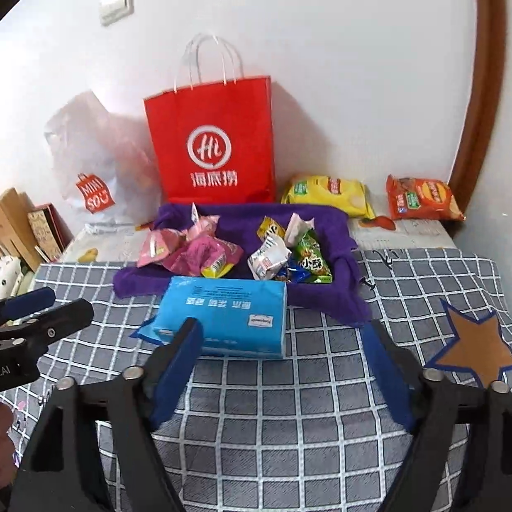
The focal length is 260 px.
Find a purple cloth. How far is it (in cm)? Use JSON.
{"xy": [336, 299], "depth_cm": 33.0}
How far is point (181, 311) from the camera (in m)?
0.281
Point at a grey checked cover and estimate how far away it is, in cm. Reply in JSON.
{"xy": [299, 432], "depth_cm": 22.4}
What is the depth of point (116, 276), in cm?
35.9
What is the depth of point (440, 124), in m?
0.459
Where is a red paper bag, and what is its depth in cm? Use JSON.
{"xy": [212, 132], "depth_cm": 40.6}
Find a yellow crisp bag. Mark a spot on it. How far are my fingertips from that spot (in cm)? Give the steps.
Where the fingertips would meet: pixel (285, 325), depth ≈ 12.9 cm
Yellow crisp bag: pixel (341, 194), depth ≈ 51.2 cm
Forward = object depth - fingertip depth = 51.2 - 12.9 = 38.3 cm
Right of the fingertips ≈ 11.9 cm
Down from the fingertips ≈ -16.3 cm
Distance = √(forward² + right² + down²) = √(38.3² + 11.9² + (-16.3)²) = 43.3 cm
